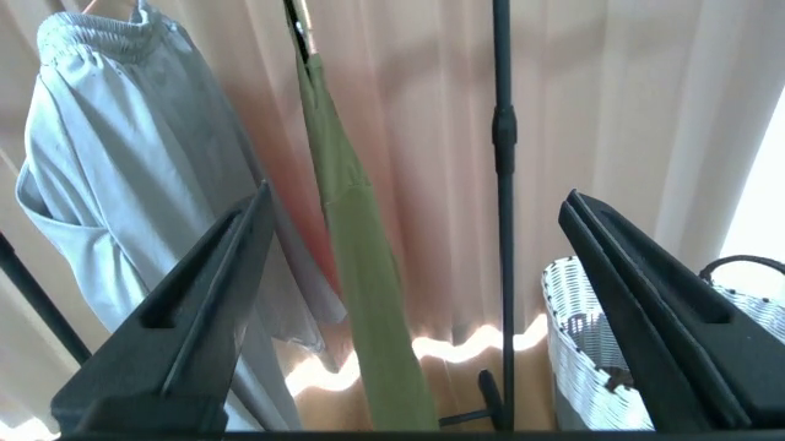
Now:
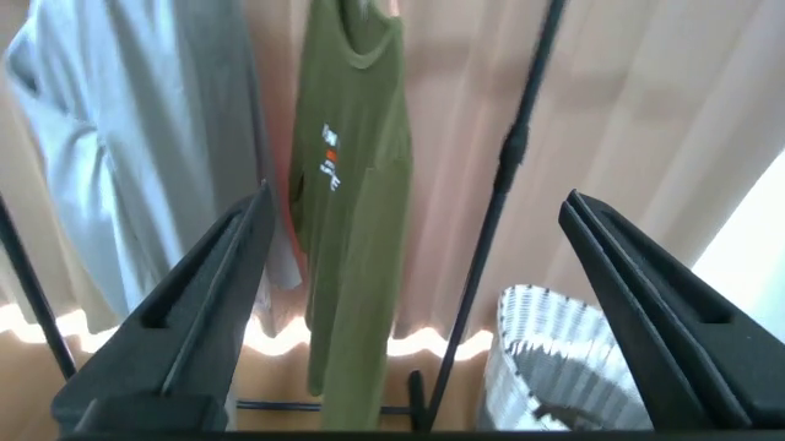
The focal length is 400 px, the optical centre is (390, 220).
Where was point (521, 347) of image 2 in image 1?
[581, 321]
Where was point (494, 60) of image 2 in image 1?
[467, 48]
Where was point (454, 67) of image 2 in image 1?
[430, 67]
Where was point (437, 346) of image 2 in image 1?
[498, 340]
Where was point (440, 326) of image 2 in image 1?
[495, 320]
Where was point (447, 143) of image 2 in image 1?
[446, 141]
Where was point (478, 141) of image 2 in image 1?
[477, 129]
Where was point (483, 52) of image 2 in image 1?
[454, 43]
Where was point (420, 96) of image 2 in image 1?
[405, 104]
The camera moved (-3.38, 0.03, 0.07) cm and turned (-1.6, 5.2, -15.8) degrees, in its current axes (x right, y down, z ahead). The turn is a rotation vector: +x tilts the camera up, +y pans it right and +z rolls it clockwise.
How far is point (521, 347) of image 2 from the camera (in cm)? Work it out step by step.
In image 1: (581, 321)
Lens distortion: small
Corrected for the turn = (581, 321) rotated by (1.6, -5.2, 15.8) degrees = (506, 347)
Parallax in x = 506 − 521 = -15 px
Pixels from centre = 506 − 390 = 116 px
Depth = (focal length × move right − pixels from centre × move ahead) ÷ parallax = (400 × (-3.38) − 116 × 0.07) ÷ (-15) = (-1352 − 8.12) ÷ (-15) = -1360.12 ÷ (-15) = 90.7 cm
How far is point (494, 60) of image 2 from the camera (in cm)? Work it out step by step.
In image 1: (467, 48)
Lens distortion: small
Corrected for the turn = (467, 48) rotated by (1.6, -5.2, 15.8) degrees = (476, 61)
Parallax in x = 476 − 494 = -18 px
Pixels from centre = 476 − 390 = 86 px
Depth = (focal length × move right − pixels from centre × move ahead) ÷ parallax = (400 × (-3.38) − 86 × 0.07) ÷ (-18) = (-1352 − 6.02) ÷ (-18) = -1358.02 ÷ (-18) = 75.4 cm
